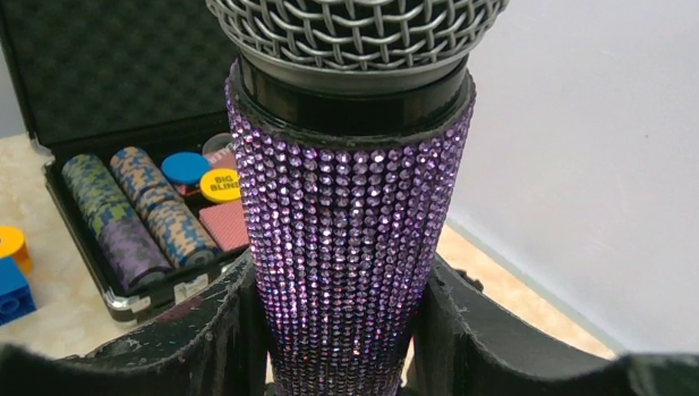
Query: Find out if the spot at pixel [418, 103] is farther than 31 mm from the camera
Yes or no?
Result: Yes
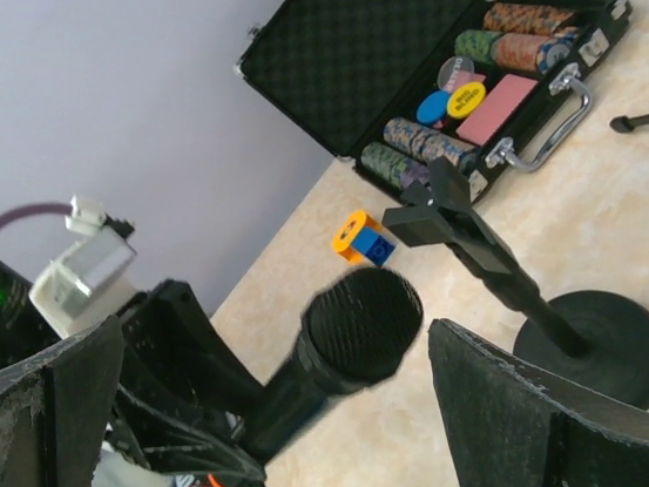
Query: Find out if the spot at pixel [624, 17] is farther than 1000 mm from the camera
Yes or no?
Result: No
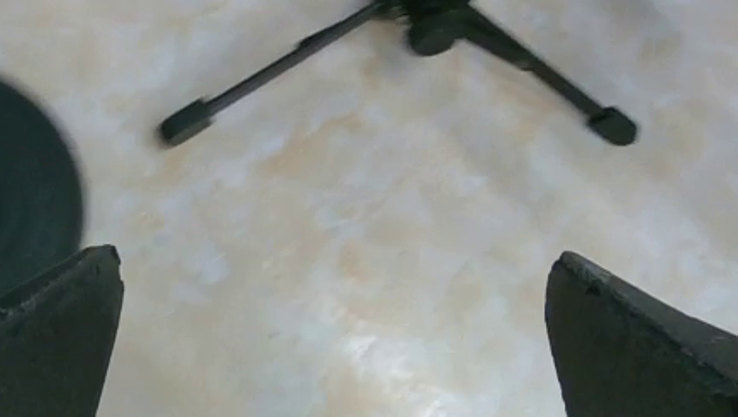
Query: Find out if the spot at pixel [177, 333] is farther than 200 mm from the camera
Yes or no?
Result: Yes
